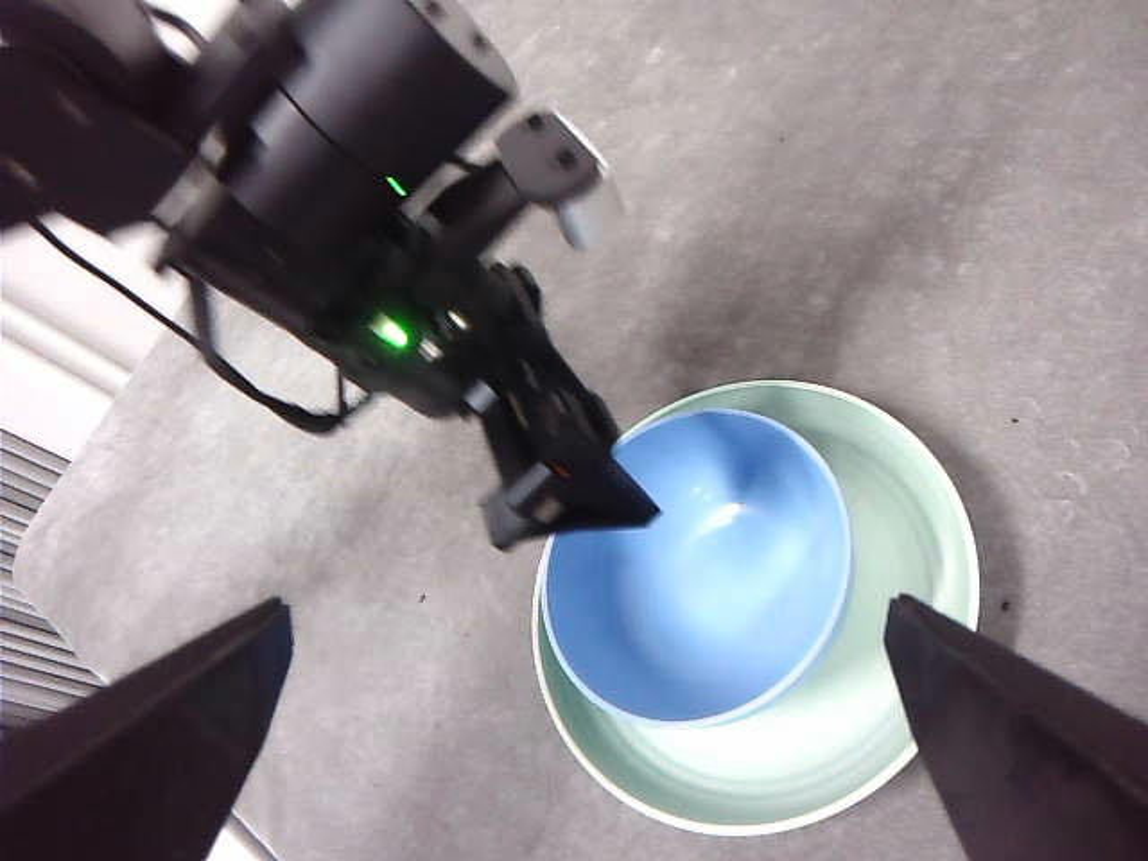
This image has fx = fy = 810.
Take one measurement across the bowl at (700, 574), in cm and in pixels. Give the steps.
True size ≈ 13.5 cm
Edges: (612, 711), (794, 433)
Size in pixels = √((794 − 612)² + (711 − 433)²) = 332 px
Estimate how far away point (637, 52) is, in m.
0.62
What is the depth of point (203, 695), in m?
0.10
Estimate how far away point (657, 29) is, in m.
0.62
